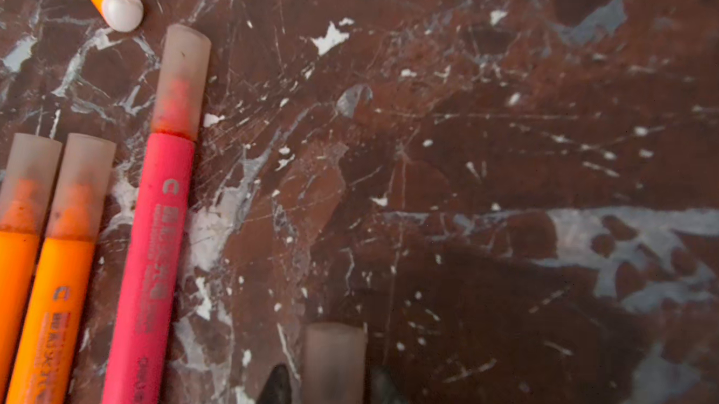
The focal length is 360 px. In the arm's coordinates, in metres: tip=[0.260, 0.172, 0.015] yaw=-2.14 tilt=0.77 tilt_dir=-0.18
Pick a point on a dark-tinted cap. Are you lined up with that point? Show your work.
Dark-tinted cap: at (333, 385)
Going straight down, the gripper lands at: (320, 381)
Error right in the picture ≈ 0.004 m
Error up in the picture ≈ 0.000 m
Picture right, in the arm's axes = (cos(yaw), sin(yaw)) = (cos(-2.14), sin(-2.14)) = (-0.539, -0.842)
Picture up, in the arm's axes = (-sin(yaw), cos(yaw)) = (0.842, -0.539)
Move = error right * picture right + error up * picture up = 0.004 * (-0.539, -0.842) + 0.000 * (0.842, -0.539) = (-0.002, -0.003) m
Goal = tip + move = (0.260, 0.172) + (-0.002, -0.003) = (0.258, 0.169) m
Distance to move = sqrt((-0.002)^2 + (-0.003)^2) = 0.004 m
Lined up (within 0.02 m)? 0.004 < 0.02, so yes
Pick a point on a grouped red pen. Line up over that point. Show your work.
Grouped red pen: at (150, 274)
Going straight down, the gripper lands at: (320, 381)
Error right in the picture ≈ -0.054 m
Error up in the picture ≈ 0.026 m
Picture right, in the arm's axes = (cos(yaw), sin(yaw)) = (cos(-2.14), sin(-2.14)) = (-0.539, -0.842)
Picture up, in the arm's axes = (-sin(yaw), cos(yaw)) = (0.842, -0.539)
Move = error right * picture right + error up * picture up = -0.054 * (-0.539, -0.842) + 0.026 * (0.842, -0.539) = (0.051, 0.031) m
Goal = tip + move = (0.260, 0.172) + (0.051, 0.031) = (0.311, 0.203) m
Distance to move = sqrt(0.051^2 + 0.031^2) = 0.060 m
Lined up to begin with (within 0.02 m)? 0.060 >= 0.02, so no
